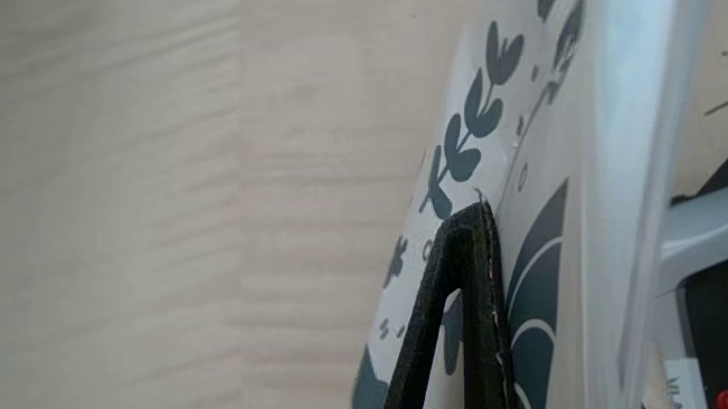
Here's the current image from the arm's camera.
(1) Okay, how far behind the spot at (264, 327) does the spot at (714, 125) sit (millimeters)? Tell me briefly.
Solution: Roughly 820 mm.
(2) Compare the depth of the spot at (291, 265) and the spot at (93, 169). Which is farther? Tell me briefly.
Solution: The spot at (93, 169).
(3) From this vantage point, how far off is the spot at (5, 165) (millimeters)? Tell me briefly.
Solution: Roughly 299 mm from the viewpoint.
